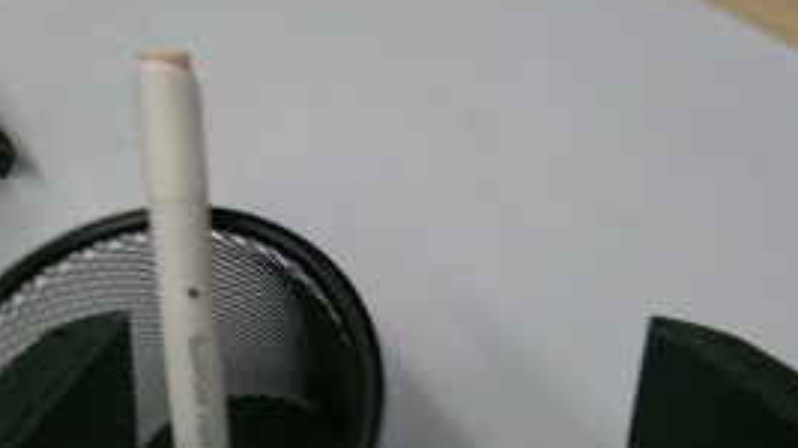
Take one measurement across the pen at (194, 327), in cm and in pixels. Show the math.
Real size ≈ 1.1 cm
Edges: (163, 331), (216, 325)
Apparent size = √((216 − 163)² + (331 − 325)²) = 53 px
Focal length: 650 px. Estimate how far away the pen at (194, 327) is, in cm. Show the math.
Depth = focal length × real size / apparent size = 650 × 1.1 / 53 = 13.5 cm
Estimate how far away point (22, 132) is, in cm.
31.2
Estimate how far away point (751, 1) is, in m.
0.32
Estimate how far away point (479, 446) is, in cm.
21.0
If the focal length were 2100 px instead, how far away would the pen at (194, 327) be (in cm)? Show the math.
Depth = focal length × real size / apparent size = 2100 × 1.1 / 53 = 43.6 cm
